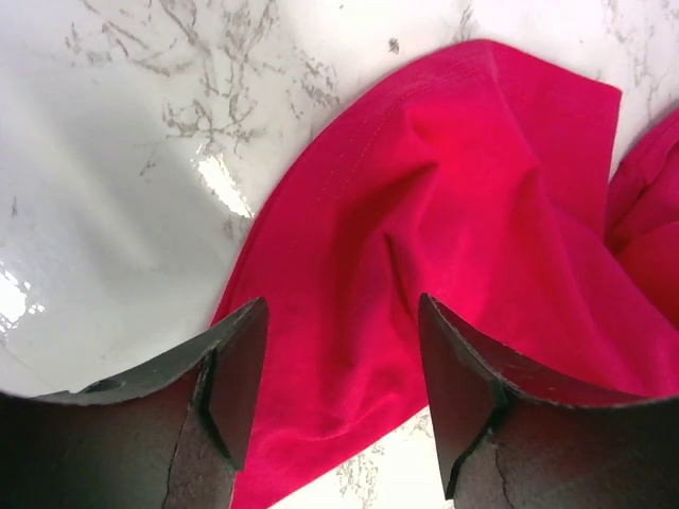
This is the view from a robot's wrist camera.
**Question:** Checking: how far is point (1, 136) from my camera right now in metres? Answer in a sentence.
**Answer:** It's 0.114 m away.

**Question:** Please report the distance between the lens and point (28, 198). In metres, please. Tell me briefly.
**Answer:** Maybe 0.120 m.

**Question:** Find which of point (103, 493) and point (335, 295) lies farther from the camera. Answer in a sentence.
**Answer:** That would be point (335, 295).

